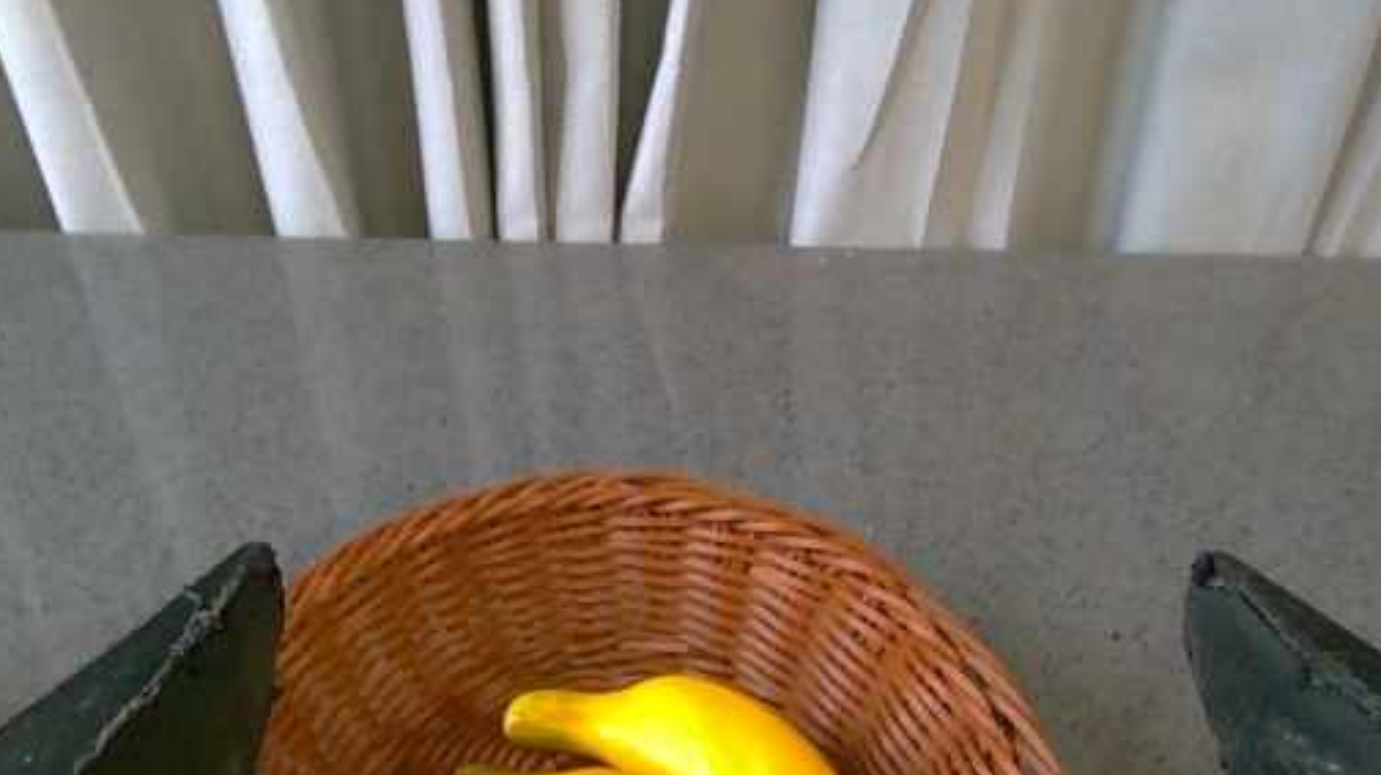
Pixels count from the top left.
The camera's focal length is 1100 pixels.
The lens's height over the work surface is 31.0 cm.
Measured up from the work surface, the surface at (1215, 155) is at 6.6 cm.
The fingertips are 23.5 cm off the work surface.
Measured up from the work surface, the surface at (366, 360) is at 0.0 cm.
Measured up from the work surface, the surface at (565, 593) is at 3.7 cm.
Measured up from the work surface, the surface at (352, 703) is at 3.4 cm.
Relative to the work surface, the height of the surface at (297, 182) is 3.6 cm.
